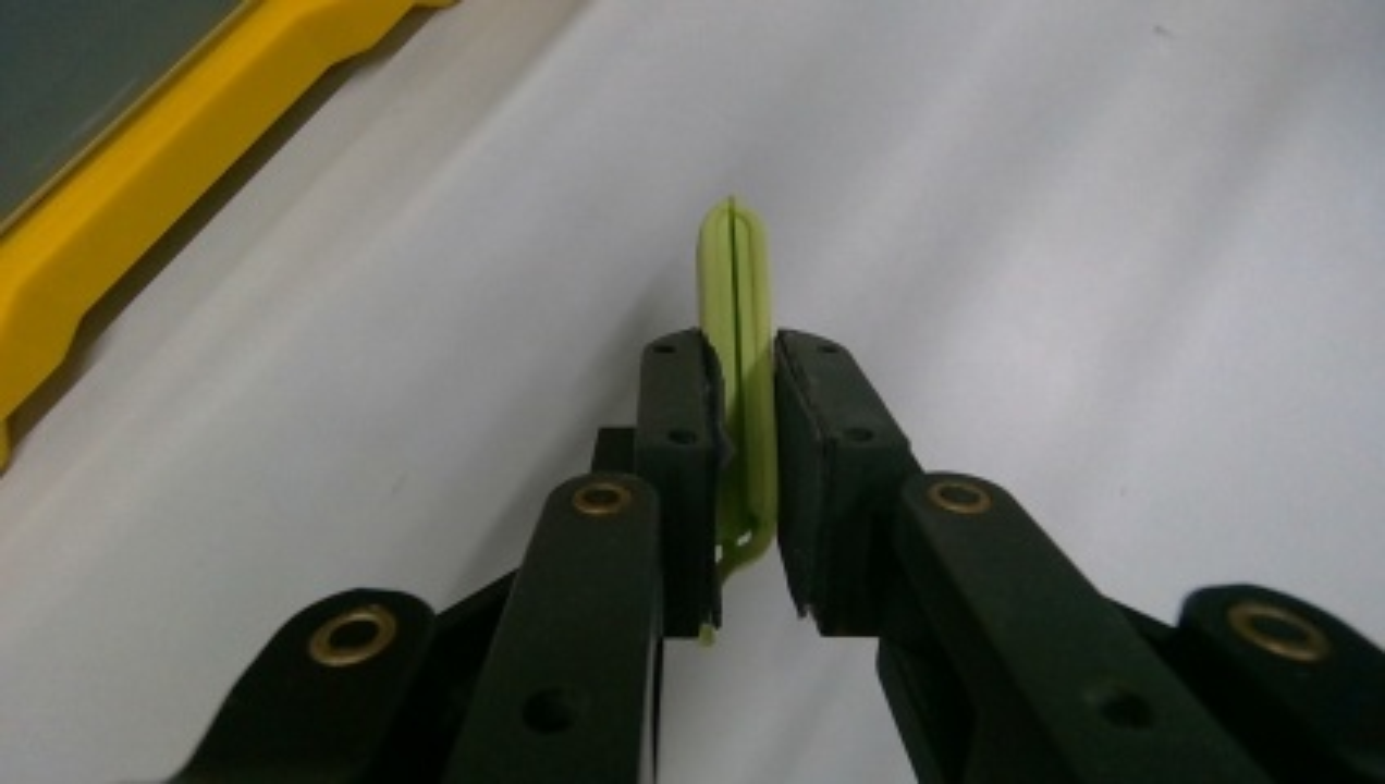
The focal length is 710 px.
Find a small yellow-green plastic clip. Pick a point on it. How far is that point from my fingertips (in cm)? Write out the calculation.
Where the fingertips would meet: pixel (756, 404), depth ≈ 11.2 cm
Small yellow-green plastic clip: pixel (733, 259), depth ≈ 9.8 cm
Ahead = object depth - fingertip depth = 9.8 - 11.2 = -1.4 cm
Right of the fingertips ≈ -0.4 cm
Down from the fingertips ≈ -2.0 cm
Distance = √(ahead² + right² + down²) = √((-1.4)² + (-0.4)² + (-2.0)²) = 2.5 cm
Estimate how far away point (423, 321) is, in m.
0.154
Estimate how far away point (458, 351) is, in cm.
15.2
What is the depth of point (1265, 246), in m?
0.154
